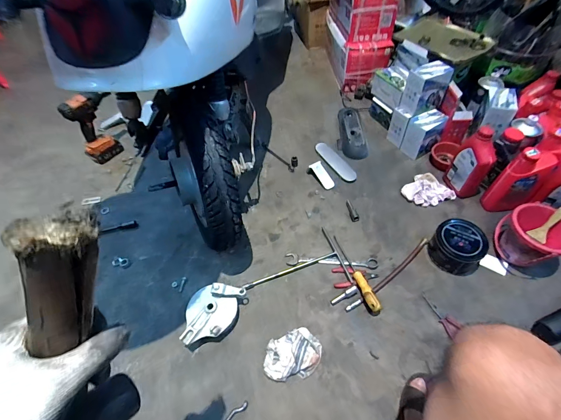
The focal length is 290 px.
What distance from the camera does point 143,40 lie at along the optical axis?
0.475 meters

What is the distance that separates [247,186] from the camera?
41.79 inches

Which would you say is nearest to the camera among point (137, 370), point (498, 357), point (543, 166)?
point (498, 357)

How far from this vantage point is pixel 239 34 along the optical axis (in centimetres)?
71.4

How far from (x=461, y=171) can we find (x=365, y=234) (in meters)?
0.405

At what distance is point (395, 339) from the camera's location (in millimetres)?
708

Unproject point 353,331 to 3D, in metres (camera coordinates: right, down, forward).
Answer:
(0.187, 0.307, 0.732)

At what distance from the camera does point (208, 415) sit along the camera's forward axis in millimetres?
645

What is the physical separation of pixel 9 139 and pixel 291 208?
4.680 feet

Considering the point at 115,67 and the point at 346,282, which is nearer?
the point at 115,67

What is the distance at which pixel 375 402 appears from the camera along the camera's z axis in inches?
25.01

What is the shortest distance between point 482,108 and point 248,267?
1.000 m

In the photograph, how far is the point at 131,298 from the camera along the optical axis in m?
0.943

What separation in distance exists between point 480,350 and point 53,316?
0.351 metres

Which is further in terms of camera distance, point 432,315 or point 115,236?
point 115,236

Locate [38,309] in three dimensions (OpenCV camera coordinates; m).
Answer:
(-0.166, 0.069, 0.209)

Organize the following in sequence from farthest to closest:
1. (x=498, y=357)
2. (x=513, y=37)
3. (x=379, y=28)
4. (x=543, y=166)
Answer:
(x=379, y=28) > (x=513, y=37) > (x=543, y=166) > (x=498, y=357)

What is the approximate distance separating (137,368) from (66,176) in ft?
3.192

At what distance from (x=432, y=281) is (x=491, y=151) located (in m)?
0.437

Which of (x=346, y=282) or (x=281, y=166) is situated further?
(x=281, y=166)

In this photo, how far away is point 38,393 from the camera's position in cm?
20.6

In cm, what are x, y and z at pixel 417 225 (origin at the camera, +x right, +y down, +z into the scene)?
(45.5, 5.0, 93.7)

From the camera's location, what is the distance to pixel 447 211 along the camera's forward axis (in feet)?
3.125
